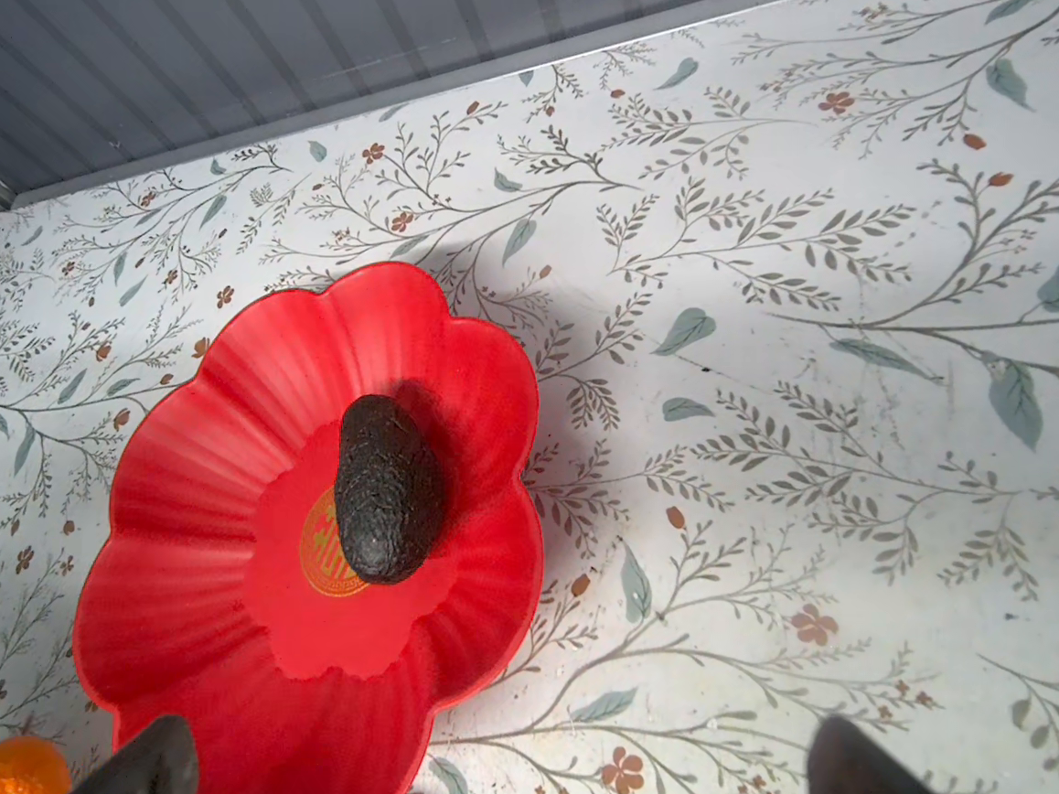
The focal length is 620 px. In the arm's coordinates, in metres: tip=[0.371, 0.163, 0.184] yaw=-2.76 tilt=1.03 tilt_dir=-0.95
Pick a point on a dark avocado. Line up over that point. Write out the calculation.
Dark avocado: at (386, 489)
Going straight down, the gripper lands at: (663, 761)
Error right in the image ≈ -0.099 m
Error up in the image ≈ 0.099 m
Image right, in the arm's axes = (cos(yaw), sin(yaw)) = (cos(-2.76), sin(-2.76)) = (-0.928, -0.372)
Image up, in the arm's axes = (-sin(yaw), cos(yaw)) = (0.372, -0.928)
Move = error right × image right + error up × image up = -0.099 × (-0.928, -0.372) + 0.099 × (0.372, -0.928) = (0.129, -0.055) m
Target = tip + move = (0.371, 0.163) + (0.129, -0.055) = (0.500, 0.108) m
Distance to move = √(0.129² + (-0.055)²) = 0.140 m
Lined up before the move (within 0.02 m)? 0.140 ≥ 0.02, so no
